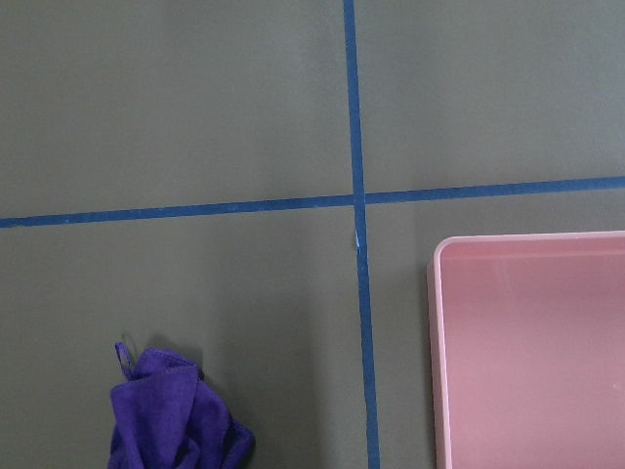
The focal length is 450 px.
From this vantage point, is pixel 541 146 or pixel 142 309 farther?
pixel 142 309

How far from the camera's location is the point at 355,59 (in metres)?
0.437

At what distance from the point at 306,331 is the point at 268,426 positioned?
3.66 inches

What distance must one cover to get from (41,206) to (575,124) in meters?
0.521

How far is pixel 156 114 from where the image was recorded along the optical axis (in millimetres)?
453

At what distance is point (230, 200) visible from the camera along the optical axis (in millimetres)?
437

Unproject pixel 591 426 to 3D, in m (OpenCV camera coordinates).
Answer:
(0.233, 0.163, 0.378)

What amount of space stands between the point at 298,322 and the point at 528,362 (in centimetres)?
20.4

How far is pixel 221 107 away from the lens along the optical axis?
44.7 centimetres

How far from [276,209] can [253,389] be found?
16.9cm

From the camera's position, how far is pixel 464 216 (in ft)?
1.350

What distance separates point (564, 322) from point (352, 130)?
255 millimetres

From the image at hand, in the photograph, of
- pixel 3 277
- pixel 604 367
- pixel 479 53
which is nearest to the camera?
pixel 604 367

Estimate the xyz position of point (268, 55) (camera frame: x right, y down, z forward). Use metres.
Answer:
(-0.045, -0.176, 0.447)

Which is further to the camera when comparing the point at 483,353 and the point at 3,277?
the point at 3,277

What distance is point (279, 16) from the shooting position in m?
0.449

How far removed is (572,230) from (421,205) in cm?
13.3

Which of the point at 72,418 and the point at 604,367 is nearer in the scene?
the point at 604,367

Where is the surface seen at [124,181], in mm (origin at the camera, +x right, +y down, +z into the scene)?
(-189, -52, 450)

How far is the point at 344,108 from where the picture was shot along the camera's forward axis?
434 millimetres

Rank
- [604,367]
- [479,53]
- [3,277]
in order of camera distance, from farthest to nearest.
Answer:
[3,277] > [479,53] > [604,367]

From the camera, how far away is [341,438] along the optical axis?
405 millimetres

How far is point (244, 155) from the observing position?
0.440m
